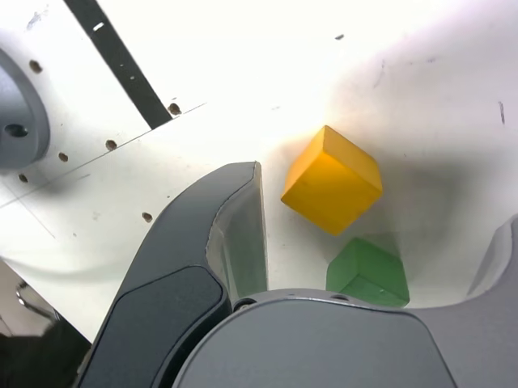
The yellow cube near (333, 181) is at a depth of 17 cm.
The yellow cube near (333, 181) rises 4 cm from the tabletop.
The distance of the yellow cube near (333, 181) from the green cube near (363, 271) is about 7 cm.
